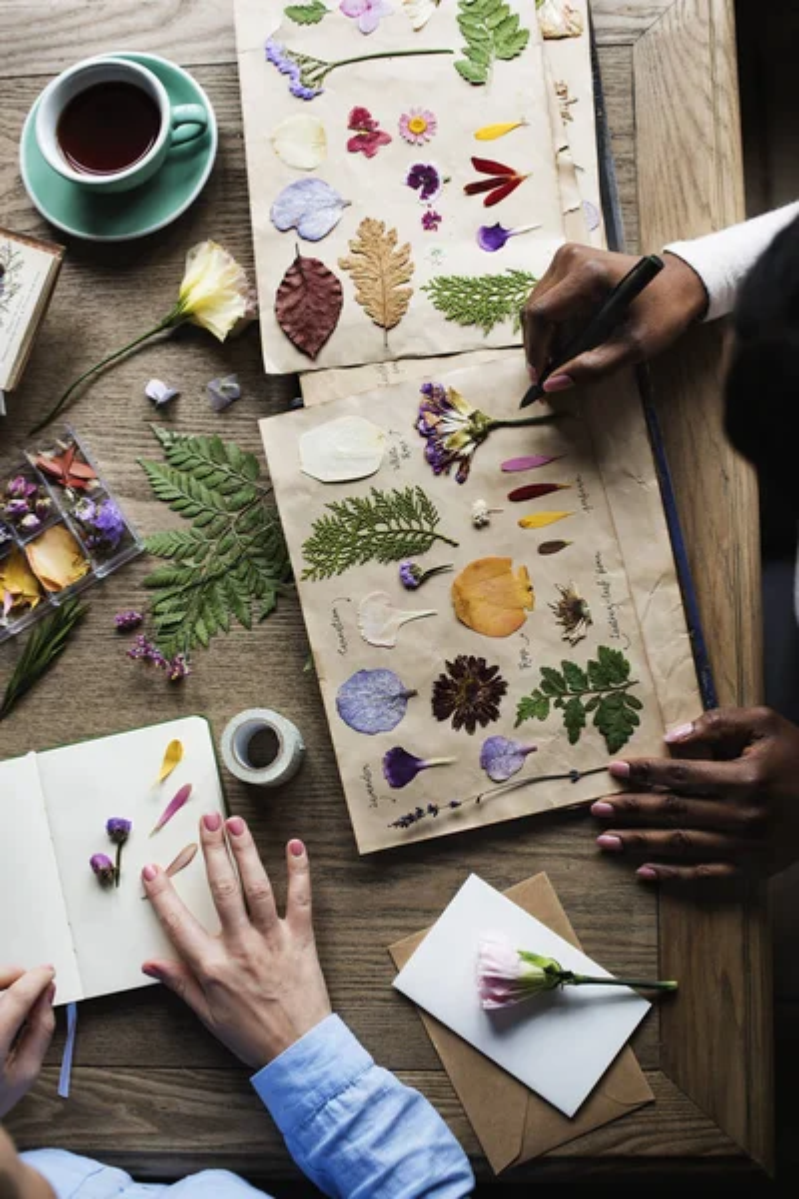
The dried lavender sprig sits 116.3cm from the camera.
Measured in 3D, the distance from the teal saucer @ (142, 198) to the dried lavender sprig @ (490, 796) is 52.4cm.
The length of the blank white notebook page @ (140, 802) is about 19.8cm.
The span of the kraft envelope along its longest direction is 18.6cm.
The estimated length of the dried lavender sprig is 16.5cm.
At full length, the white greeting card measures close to 16.2cm.
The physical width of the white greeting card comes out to 10.0cm.
